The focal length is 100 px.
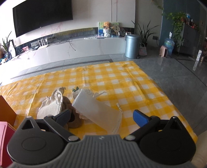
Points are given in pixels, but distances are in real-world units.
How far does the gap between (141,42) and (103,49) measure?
776 millimetres

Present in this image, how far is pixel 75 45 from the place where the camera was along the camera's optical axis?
4.617 ft

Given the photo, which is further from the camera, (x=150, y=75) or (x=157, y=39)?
(x=157, y=39)

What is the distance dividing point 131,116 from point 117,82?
0.163 metres

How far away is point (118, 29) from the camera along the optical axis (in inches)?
59.27

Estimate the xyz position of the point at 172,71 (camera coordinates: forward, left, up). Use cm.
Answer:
(125.4, -114.9, 25.2)

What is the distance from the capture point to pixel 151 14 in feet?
4.693

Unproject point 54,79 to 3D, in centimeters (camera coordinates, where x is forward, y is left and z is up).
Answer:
(43.1, 23.1, 3.7)

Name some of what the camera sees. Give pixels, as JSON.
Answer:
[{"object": "clear plastic bag", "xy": [98, 111]}]

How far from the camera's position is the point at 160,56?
1690mm

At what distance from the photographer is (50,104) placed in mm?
247

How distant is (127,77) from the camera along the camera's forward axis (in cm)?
42.0

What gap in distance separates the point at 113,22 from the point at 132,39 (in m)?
0.535

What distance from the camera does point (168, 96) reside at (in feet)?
2.840

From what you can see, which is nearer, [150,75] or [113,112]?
[113,112]

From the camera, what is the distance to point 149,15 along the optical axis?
143.7cm

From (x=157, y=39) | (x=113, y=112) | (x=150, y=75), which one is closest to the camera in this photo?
(x=113, y=112)

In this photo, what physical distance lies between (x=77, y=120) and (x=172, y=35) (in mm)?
2743
